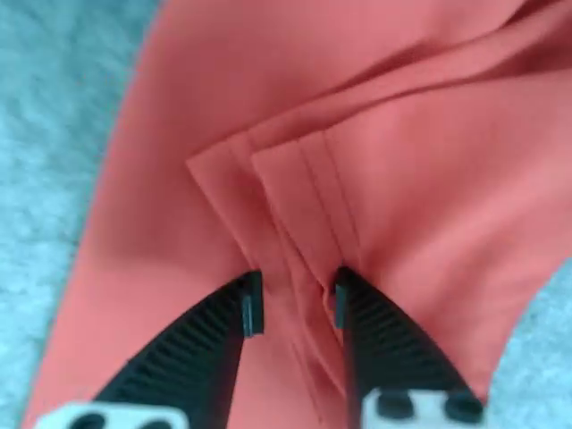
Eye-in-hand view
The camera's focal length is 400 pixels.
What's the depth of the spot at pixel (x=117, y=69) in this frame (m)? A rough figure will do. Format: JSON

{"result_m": 0.10}

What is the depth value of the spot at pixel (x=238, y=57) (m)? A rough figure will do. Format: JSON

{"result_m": 0.09}

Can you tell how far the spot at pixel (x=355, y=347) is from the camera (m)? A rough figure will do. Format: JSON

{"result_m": 0.09}

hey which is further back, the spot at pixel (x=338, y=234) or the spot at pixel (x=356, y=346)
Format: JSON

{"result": "spot at pixel (x=338, y=234)"}

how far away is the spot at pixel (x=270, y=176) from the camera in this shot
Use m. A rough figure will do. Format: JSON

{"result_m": 0.11}

